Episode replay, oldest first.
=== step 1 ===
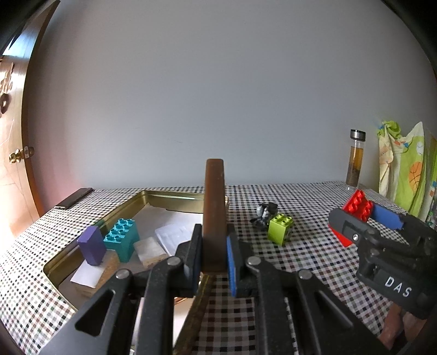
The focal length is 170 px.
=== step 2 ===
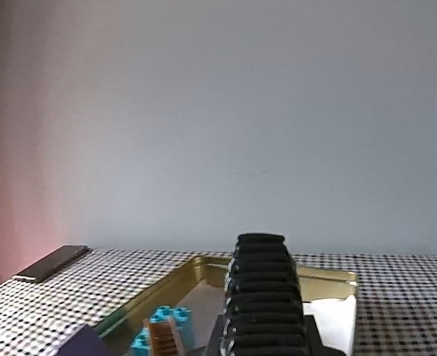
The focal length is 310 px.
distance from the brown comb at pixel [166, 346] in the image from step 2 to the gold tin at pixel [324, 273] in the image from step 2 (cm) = 18.0
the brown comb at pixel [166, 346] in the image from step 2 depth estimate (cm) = 17.4
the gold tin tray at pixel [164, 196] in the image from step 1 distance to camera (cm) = 33.1
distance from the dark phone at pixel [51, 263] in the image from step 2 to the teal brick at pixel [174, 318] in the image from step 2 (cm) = 37.2
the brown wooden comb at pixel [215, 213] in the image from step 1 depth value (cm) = 12.0
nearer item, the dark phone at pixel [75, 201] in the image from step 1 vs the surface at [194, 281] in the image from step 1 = surface at [194, 281] in the image from step 1
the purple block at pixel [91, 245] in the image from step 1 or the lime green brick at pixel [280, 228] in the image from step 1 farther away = lime green brick
